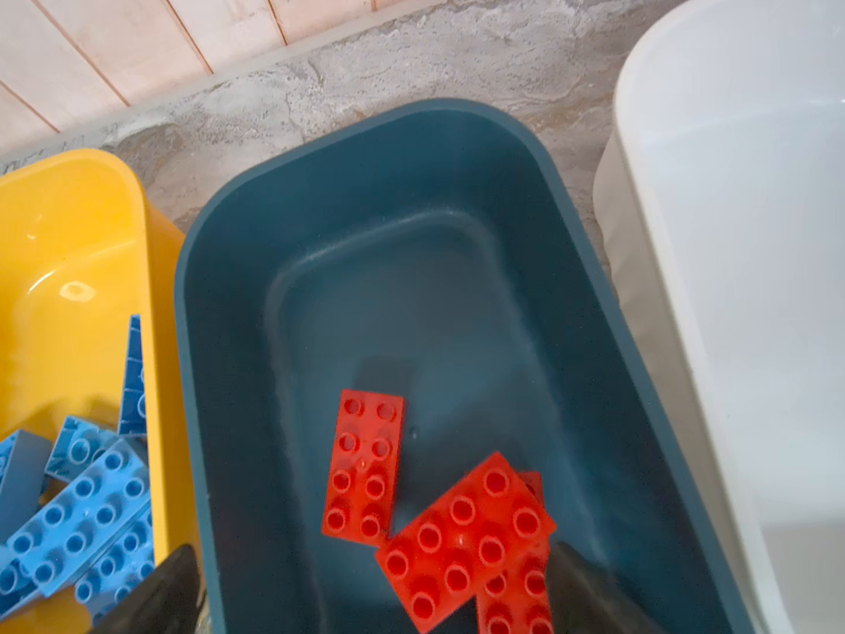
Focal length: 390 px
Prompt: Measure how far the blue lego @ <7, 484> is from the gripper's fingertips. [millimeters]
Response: The fingertips are 219 mm from the blue lego @ <7, 484>.

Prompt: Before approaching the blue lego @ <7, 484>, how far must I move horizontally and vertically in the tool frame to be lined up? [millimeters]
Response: The alignment correction needed for the blue lego @ <7, 484> in the tool frame is 188 mm to the left and 67 mm down.

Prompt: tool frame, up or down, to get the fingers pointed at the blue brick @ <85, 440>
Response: In the gripper's own frame, the vertical direction toward the blue brick @ <85, 440> is down.

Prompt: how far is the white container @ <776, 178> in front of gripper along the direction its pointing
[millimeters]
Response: 139 mm or so.

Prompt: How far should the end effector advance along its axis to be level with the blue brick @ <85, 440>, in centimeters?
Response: Approx. 11.4 cm.

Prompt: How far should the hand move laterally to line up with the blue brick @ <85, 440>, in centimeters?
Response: About 15.9 cm to the left.

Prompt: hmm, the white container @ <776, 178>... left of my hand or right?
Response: For the white container @ <776, 178>, it's right.

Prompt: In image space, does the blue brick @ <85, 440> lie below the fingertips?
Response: Nope.

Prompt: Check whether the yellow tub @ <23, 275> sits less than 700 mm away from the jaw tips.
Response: Yep.

